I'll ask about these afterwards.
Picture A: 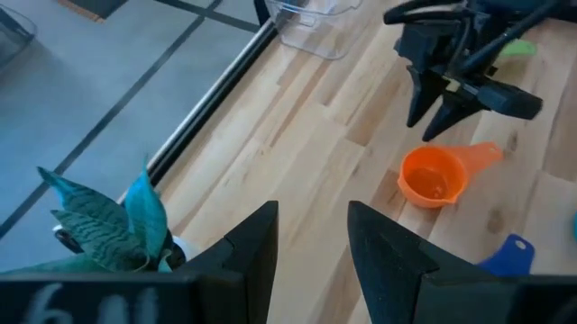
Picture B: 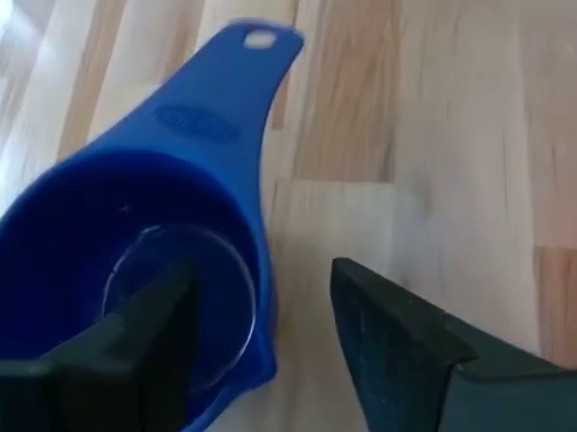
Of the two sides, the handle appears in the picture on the left.
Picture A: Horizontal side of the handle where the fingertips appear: left
